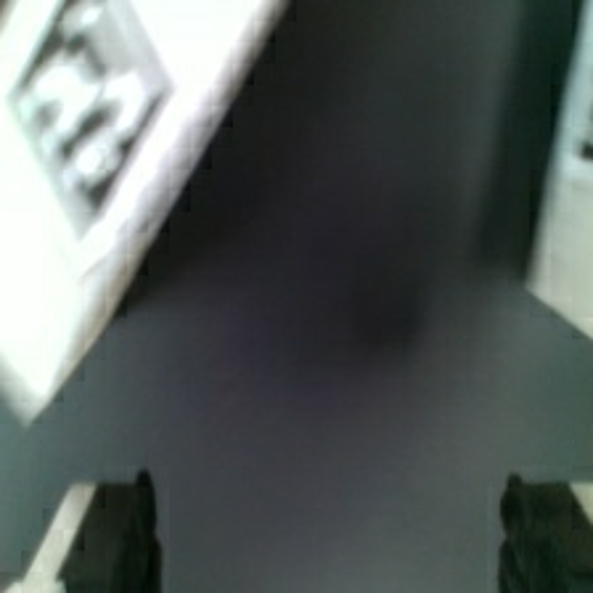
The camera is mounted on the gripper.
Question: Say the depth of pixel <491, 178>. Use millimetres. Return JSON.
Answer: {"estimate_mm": 112}

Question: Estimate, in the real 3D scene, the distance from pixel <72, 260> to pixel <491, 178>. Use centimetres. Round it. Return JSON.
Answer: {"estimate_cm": 10}

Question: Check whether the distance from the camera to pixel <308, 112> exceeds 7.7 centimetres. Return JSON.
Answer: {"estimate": true}

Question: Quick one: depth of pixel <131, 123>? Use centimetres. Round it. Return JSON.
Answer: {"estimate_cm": 8}

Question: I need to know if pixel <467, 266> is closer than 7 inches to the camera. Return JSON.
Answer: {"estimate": true}

